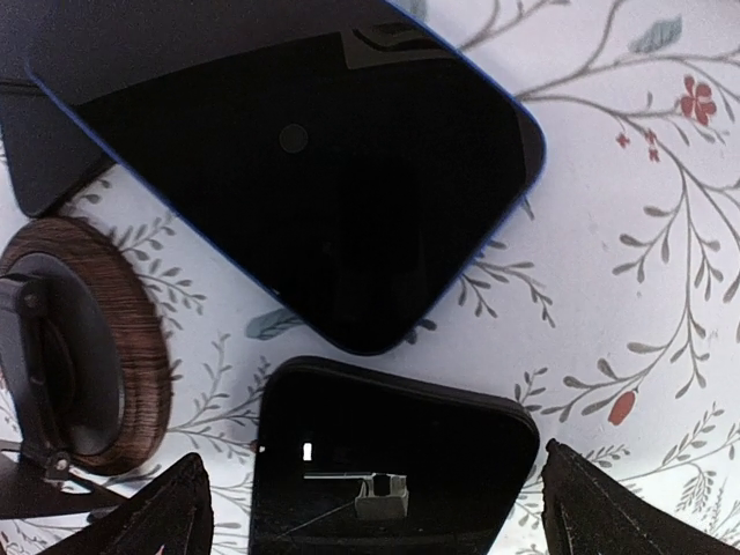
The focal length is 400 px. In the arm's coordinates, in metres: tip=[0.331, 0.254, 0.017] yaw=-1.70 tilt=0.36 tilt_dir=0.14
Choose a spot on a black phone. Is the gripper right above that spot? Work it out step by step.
Black phone: at (378, 463)
Where the gripper would land: (377, 470)
Offset right in the image: about 0.000 m
Offset up in the image: about 0.002 m
Image right, in the arm's axes = (cos(yaw), sin(yaw)) = (cos(-1.70), sin(-1.70)) = (-0.129, -0.992)
Image up, in the arm's axes = (-sin(yaw), cos(yaw)) = (0.992, -0.129)
Move = offset right * image right + offset up * image up = 0.000 * (-0.129, -0.992) + 0.002 * (0.992, -0.129) = (0.002, 0.000) m
New position = tip + move = (0.331, 0.254) + (0.002, 0.000) = (0.333, 0.254) m
Distance to move = sqrt(0.002^2 + 0.000^2) = 0.002 m
Lined up (within 0.02 m)? 0.002 < 0.02, so yes
